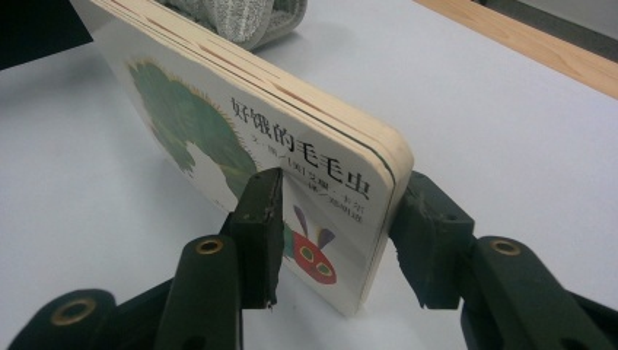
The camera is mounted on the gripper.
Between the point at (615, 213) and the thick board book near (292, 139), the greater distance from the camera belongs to the point at (615, 213).
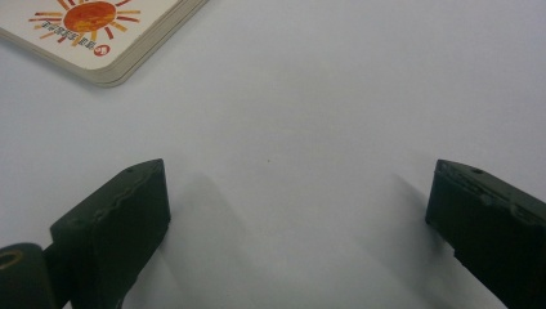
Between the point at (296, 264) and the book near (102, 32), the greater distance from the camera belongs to the book near (102, 32).
